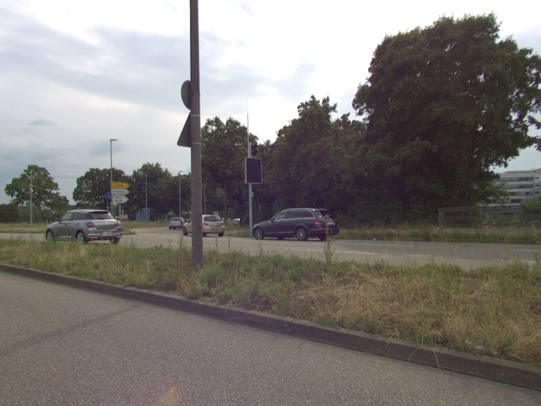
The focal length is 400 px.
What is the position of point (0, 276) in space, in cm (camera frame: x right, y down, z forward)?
(-715, 189, 1000)

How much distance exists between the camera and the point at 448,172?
2625cm

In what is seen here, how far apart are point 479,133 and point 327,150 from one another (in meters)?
8.94

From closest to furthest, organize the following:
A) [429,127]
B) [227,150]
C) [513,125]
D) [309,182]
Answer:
1. [429,127]
2. [513,125]
3. [309,182]
4. [227,150]

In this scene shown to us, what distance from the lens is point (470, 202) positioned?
24859 mm

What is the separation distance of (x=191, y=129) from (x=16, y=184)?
7264cm

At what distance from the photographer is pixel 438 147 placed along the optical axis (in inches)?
856

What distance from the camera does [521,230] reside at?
19089 millimetres

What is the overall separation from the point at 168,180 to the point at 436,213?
49.4 m

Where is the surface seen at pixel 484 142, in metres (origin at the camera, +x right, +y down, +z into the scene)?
(11.81, -3.27, 23.09)

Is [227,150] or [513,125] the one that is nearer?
[513,125]

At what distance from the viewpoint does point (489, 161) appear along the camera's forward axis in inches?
929

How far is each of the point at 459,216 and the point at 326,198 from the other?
818cm

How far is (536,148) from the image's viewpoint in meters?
22.7

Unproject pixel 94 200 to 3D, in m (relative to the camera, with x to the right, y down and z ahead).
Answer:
(-33.42, -0.49, 73.00)

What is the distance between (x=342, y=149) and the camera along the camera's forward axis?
104 ft

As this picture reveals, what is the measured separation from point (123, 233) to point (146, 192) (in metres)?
55.5

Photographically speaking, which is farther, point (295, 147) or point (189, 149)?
point (295, 147)

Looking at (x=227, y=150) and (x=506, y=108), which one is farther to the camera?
(x=227, y=150)

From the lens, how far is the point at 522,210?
63.9ft

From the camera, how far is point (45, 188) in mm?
66748

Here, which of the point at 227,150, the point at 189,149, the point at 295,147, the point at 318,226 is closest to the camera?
the point at 189,149

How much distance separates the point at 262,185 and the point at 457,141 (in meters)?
11.8
